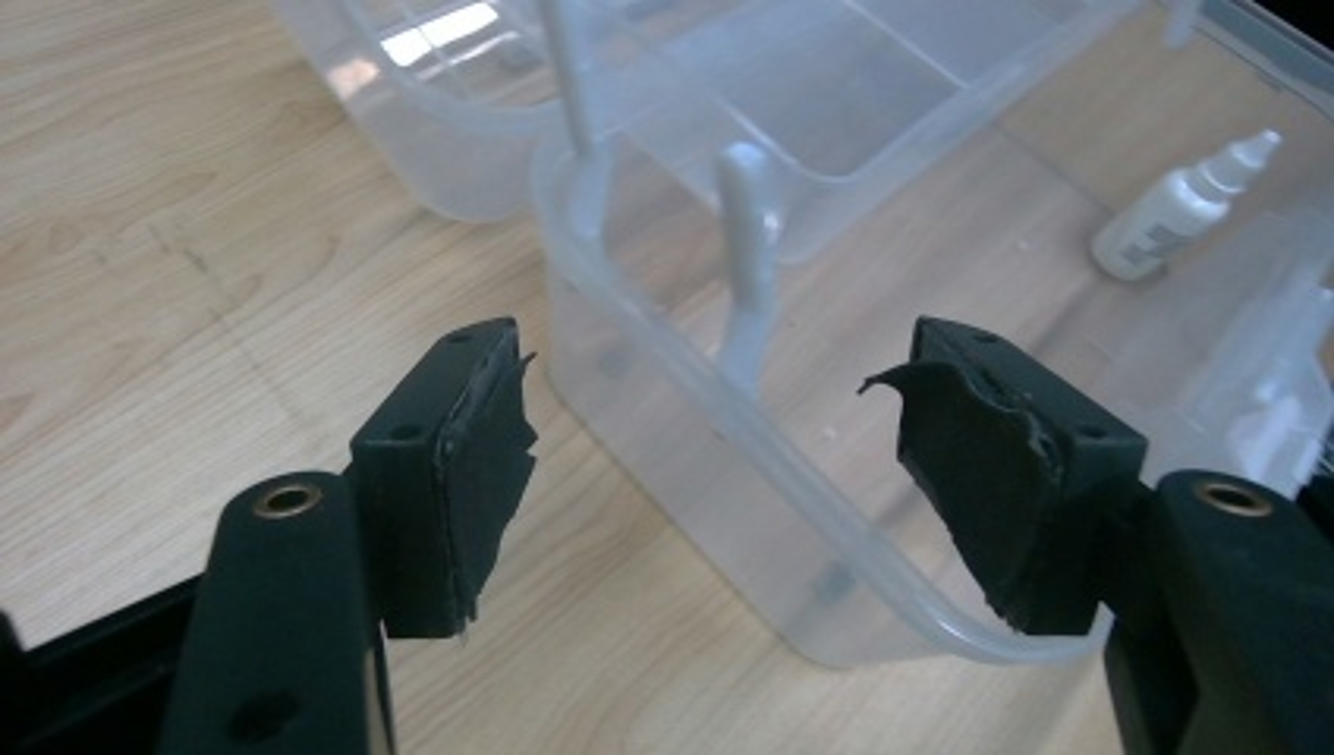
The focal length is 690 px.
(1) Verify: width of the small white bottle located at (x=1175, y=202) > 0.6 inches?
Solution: Yes
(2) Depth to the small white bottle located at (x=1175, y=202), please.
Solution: 30.7 centimetres
